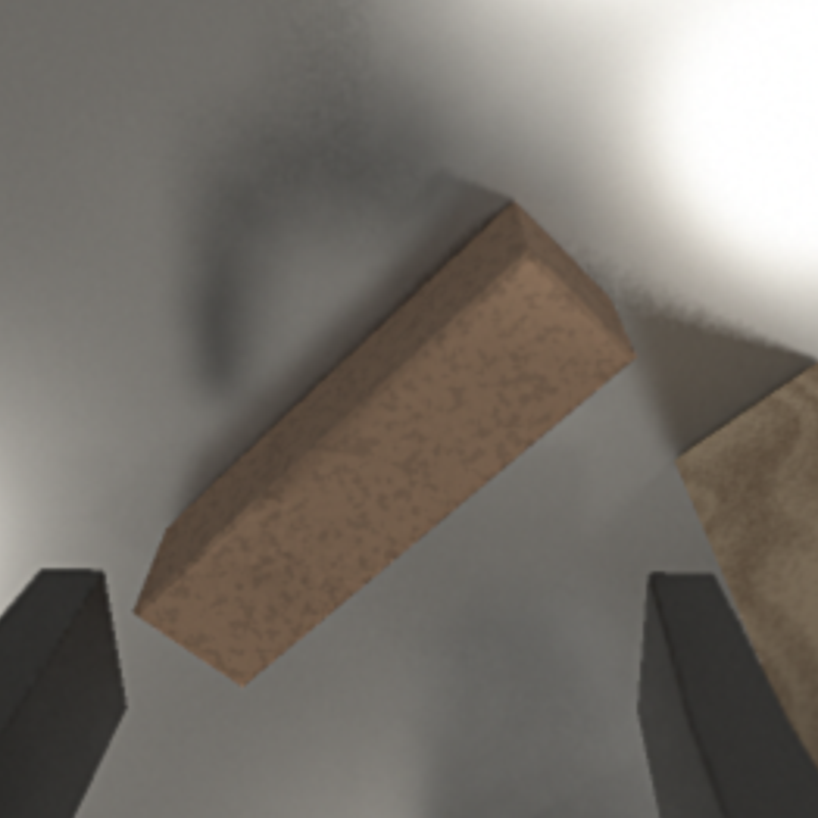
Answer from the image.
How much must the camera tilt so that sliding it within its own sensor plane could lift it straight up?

62°.

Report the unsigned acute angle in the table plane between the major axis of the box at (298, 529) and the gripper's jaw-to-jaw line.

44°.

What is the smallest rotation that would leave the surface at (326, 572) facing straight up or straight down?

0°.

